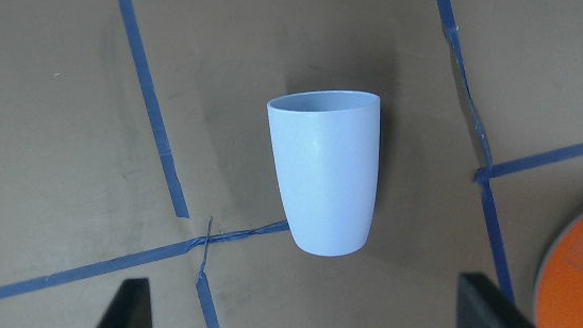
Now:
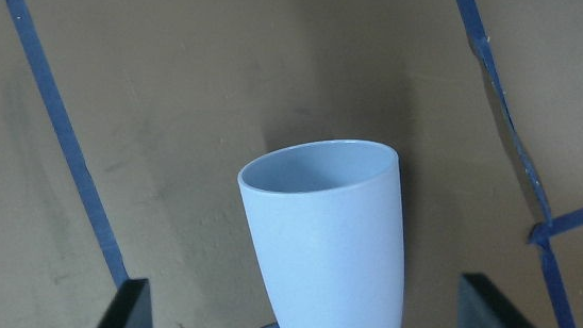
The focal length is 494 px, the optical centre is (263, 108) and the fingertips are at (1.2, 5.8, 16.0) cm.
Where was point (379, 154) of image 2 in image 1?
[367, 97]
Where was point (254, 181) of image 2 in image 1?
[278, 106]
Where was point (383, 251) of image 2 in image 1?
[363, 160]
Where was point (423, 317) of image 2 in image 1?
[390, 228]
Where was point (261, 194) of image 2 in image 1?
[283, 112]
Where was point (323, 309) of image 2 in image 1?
[320, 196]
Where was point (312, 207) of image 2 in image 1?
[317, 121]
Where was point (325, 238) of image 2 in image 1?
[324, 143]
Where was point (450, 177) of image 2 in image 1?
[419, 126]
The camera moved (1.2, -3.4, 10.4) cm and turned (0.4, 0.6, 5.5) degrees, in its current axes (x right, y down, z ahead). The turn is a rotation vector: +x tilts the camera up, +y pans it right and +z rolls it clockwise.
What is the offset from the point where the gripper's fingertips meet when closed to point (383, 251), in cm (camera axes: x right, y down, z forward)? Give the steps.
Same point in image 1: (363, 160)
Lens distortion: small
Corrected for the turn = (363, 160) rotated by (-0.4, -0.6, -5.5) degrees = (362, 154)
Disparity in y = 154 - 251 = -97 px
Pixels from centre = 154 - 108 = 46 px
Depth = (focal length * move down - pixels from centre * move ahead) / disparity = (494 * (-3.4) - 46 * 10.4) / (-97) = (-1679.6 - 478.4) / (-97) = -2158 / (-97) = 22.2 cm
Right of the camera = (x - centre x) * depth / focal length = (383 - 263) * 22.2 / 494 = 5.4 cm
Down from the camera = (y - centre y) * depth / focal length = (251 - 108) * 22.2 / 494 = 6.4 cm
Offset = (right, down, depth) - fingertips = (5.4, 6.4, 22.2) - (1.2, 5.8, 16.0) = (4.2, 0.6, 6.2) cm
Between the fingers? no
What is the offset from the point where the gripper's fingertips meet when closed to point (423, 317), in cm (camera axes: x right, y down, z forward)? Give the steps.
Same point in image 1: (390, 228)
Lens distortion: small
Corrected for the turn = (390, 228) rotated by (-0.4, -0.6, -5.5) degrees = (396, 219)
Disparity in y = 219 - 317 = -98 px
Pixels from centre = 219 - 108 = 111 px
Depth = (focal length * move down - pixels from centre * move ahead) / disparity = (494 * (-3.4) - 111 * 10.4) / (-98) = (-1679.6 - 1154.4) / (-98) = -2834 / (-98) = 28.9 cm
Right of the camera = (x - centre x) * depth / focal length = (423 - 263) * 28.9 / 494 = 9.4 cm
Down from the camera = (y - centre y) * depth / focal length = (317 - 108) * 28.9 / 494 = 12.2 cm
Offset = (right, down, depth) - fingertips = (9.4, 12.2, 28.9) - (1.2, 5.8, 16.0) = (8.2, 6.4, 12.9) cm
Between the fingers? no
